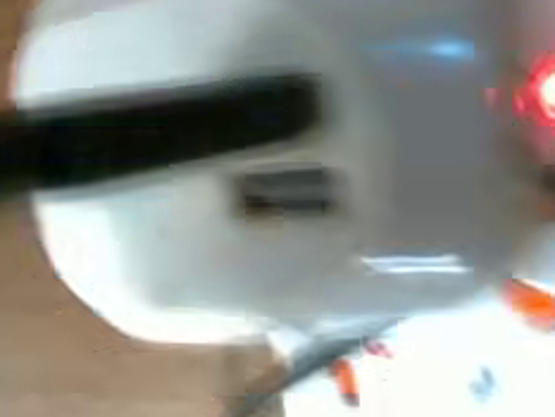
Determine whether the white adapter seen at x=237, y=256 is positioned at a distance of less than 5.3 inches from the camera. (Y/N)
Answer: Y
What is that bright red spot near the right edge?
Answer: It looks like a glowing red light with a very bright center.
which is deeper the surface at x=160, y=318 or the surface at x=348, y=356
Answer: From the camera's viewpoint, the farther of the surface at x=160, y=318 and the surface at x=348, y=356 is the surface at x=348, y=356.
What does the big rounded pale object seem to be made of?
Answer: It seems to be smooth, slightly shiny plastic, though the blur makes it hard to be certain.
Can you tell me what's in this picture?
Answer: It's a blurry close-up of a rounded white and grey object with a dark bar reaching over it from the left, a red glow at the right, and a bright white area with orange bits below, beside a brownish surface.
